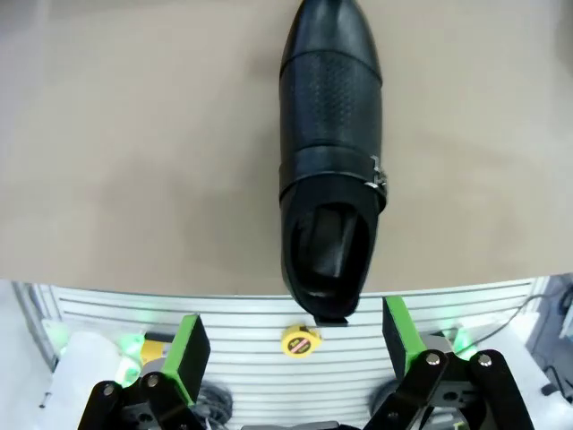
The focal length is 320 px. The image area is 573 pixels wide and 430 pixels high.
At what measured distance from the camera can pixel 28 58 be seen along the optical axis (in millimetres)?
226

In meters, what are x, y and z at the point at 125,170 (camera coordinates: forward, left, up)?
(0.281, 0.154, 0.047)

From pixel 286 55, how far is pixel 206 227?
173 millimetres

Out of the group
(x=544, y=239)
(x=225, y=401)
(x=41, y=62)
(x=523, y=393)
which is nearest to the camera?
(x=41, y=62)

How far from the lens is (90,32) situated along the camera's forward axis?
22.8 centimetres

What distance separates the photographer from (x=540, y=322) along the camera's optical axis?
590mm

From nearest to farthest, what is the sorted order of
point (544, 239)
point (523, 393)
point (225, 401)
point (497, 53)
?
1. point (497, 53)
2. point (544, 239)
3. point (523, 393)
4. point (225, 401)

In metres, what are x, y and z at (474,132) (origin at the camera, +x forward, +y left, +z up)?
(0.286, -0.191, 0.090)

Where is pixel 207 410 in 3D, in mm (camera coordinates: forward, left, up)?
(585, 168, -397)

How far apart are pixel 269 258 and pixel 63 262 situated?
0.795 feet

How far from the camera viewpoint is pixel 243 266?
0.33m

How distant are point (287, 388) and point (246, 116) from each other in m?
0.54

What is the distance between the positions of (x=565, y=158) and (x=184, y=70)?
448 mm

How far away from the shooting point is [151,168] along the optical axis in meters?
0.28

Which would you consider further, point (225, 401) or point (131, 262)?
point (225, 401)

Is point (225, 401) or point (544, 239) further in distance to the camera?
point (225, 401)

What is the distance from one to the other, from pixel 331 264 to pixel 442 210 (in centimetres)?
15.5

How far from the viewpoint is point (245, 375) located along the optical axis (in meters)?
0.58

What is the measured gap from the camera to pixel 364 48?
0.722ft

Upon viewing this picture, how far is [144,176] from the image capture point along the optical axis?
28.4 centimetres

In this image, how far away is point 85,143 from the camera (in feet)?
0.88

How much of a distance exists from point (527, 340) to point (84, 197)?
2.999 ft
